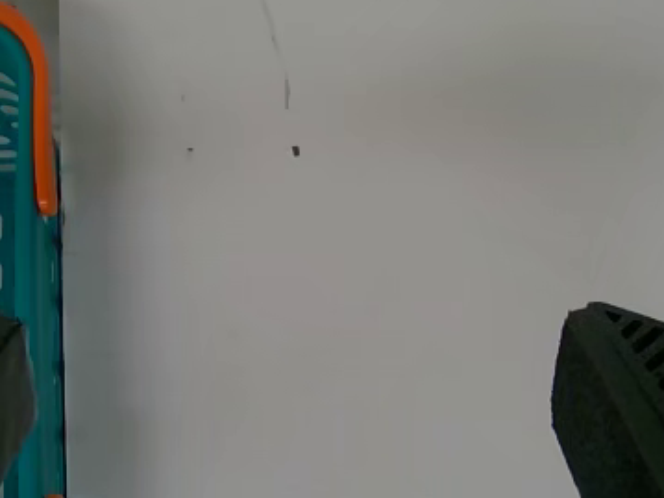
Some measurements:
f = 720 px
### camera to the point at 132,47 distance pls
Tell me briefly.
I'd say 41.9 cm.

### Checking: how far is the point at 405,417 from the point at 655,421? Tell me briefly.
About 28.7 cm apart.

### The point at 624,71 — depth? Tell me briefly.
The camera is 42.5 cm from the point at 624,71.

